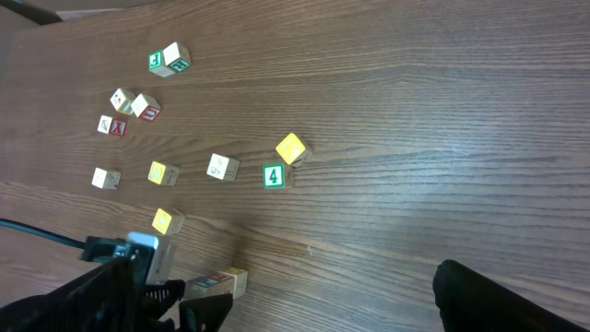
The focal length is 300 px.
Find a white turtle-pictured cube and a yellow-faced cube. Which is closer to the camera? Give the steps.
White turtle-pictured cube: at (222, 170), depth ≈ 41.0 cm
Yellow-faced cube: at (293, 150), depth ≈ 36.9 cm
Comparison: 36.9 < 41.0
Closer to the camera: yellow-faced cube
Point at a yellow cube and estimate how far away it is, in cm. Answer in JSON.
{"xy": [164, 171], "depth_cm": 45.2}
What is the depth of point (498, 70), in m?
0.319
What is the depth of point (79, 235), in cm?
55.7
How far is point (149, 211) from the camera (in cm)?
49.3
